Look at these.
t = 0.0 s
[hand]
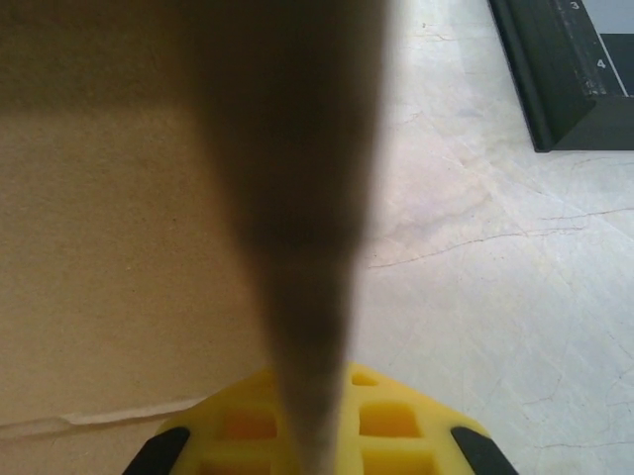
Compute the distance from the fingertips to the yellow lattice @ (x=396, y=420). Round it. 1 inch
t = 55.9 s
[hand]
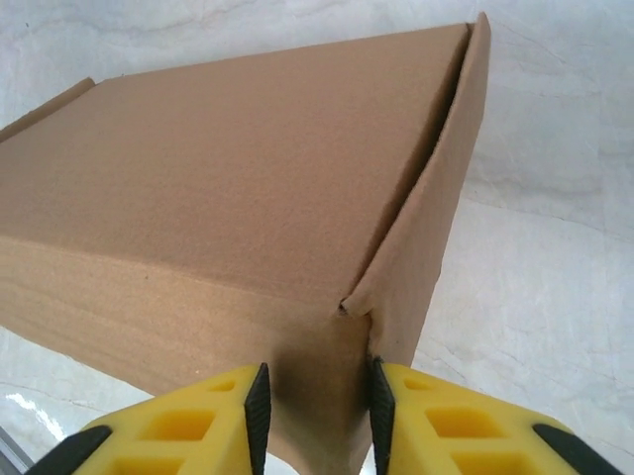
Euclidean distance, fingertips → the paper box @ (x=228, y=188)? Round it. 3 inches
